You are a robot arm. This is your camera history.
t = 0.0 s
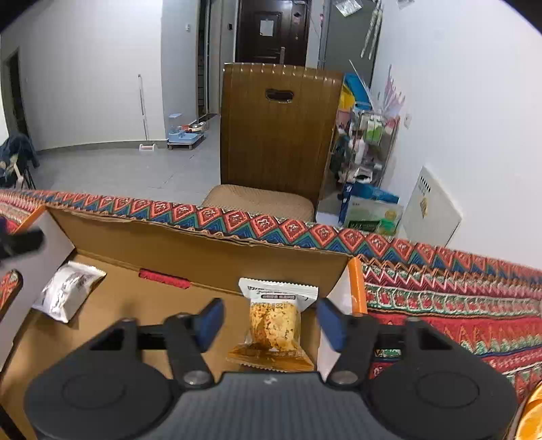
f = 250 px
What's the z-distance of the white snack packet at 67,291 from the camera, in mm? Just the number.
175
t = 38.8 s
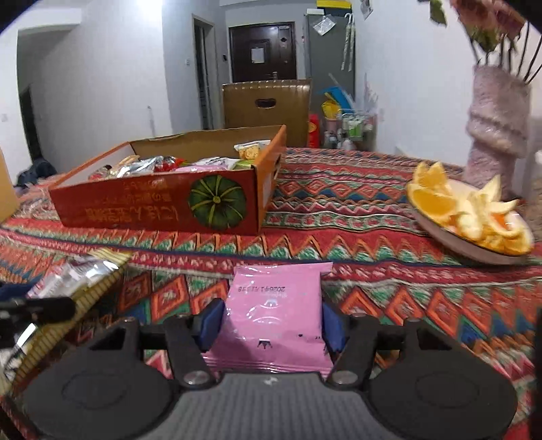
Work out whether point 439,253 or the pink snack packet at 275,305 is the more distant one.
point 439,253
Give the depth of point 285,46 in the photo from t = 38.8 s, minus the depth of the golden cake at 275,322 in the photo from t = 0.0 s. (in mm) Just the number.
3191
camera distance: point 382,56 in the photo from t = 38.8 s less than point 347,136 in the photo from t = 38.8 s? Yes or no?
yes
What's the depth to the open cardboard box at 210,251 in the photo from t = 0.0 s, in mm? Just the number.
188
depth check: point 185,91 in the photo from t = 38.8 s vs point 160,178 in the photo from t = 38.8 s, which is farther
point 185,91 in the photo from t = 38.8 s
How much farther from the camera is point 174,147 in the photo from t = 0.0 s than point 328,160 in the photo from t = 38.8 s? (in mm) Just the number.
1886
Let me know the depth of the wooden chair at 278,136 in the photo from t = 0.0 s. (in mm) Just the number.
761
